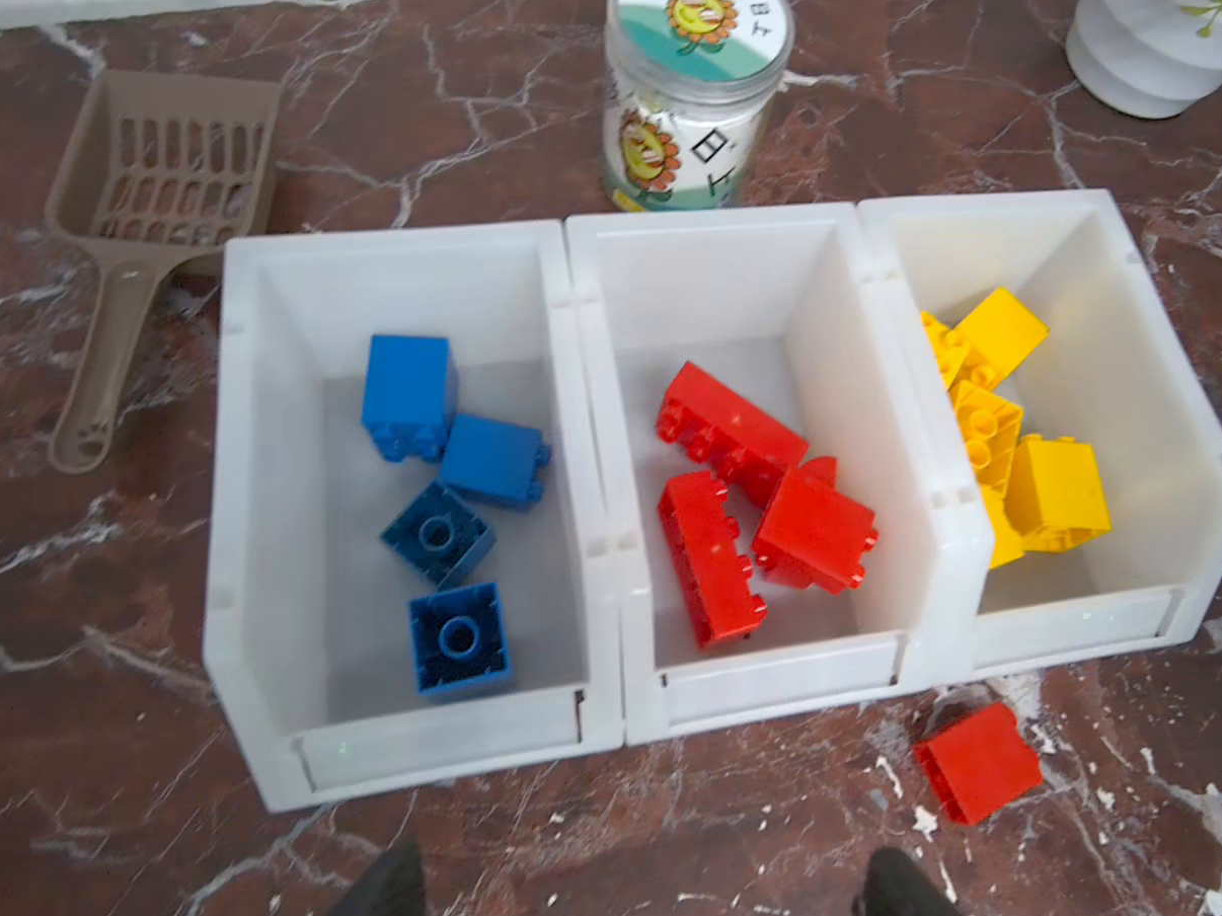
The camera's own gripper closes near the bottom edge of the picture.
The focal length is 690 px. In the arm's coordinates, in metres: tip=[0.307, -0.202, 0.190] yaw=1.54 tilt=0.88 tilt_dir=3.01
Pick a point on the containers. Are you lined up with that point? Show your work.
Containers: at (398, 246)
Where the gripper would land if it went straight down: (578, 842)
Offset right in the picture: about -0.075 m
Offset up in the picture: about 0.188 m
Picture right, in the arm's axes = (cos(yaw), sin(yaw)) = (cos(1.54), sin(1.54)) = (0.031, 1.000)
Picture up, in the arm's axes = (-sin(yaw), cos(yaw)) = (-1.000, 0.031)
Move = offset right * picture right + offset up * picture up = -0.075 * (0.031, 1.000) + 0.188 * (-1.000, 0.031) = (-0.190, -0.069) m
Target = tip + move = (0.307, -0.202) + (-0.190, -0.069) = (0.117, -0.271) m
Distance to move = sqrt((-0.190)^2 + (-0.069)^2) = 0.202 m
Lined up (within 0.02 m)? 0.202 >= 0.02, so no
